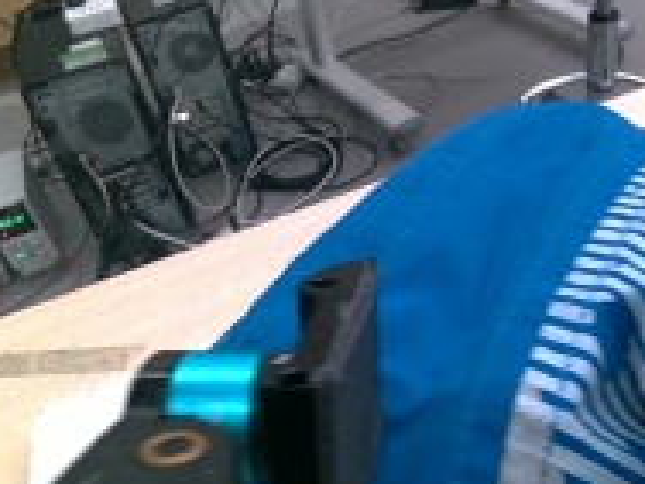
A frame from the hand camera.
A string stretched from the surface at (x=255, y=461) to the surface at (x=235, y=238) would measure 10.0 inches.
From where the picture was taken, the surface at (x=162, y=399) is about 3.5 inches away.
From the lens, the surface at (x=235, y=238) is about 13.2 inches away.
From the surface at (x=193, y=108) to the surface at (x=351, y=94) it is 12.9 inches.
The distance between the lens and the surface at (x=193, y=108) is 60.2 inches.
